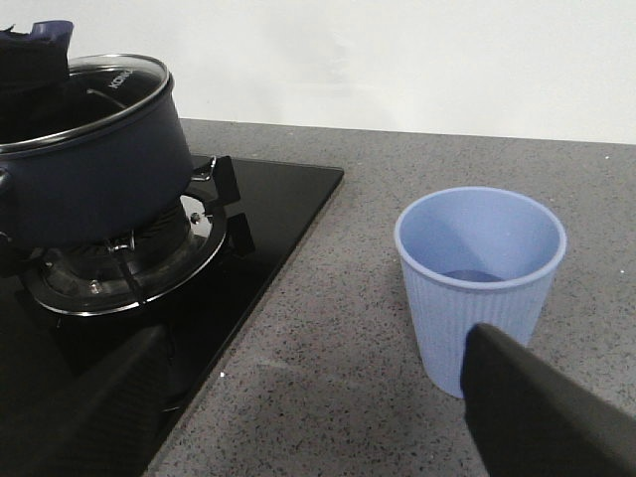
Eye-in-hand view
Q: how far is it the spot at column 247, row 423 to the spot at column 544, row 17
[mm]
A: That's roughly 434 millimetres.
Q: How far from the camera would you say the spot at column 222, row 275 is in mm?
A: Roughly 404 millimetres from the viewpoint.
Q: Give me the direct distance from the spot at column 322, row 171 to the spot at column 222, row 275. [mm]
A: They're about 170 millimetres apart.
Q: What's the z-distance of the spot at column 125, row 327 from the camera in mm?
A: It's roughly 370 millimetres from the lens.
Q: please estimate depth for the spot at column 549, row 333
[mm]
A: Maybe 324 millimetres.
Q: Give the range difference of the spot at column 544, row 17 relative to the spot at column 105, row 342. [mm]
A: The spot at column 544, row 17 is farther by 98 millimetres.
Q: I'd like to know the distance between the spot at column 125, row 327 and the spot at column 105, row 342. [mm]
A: They're about 17 millimetres apart.
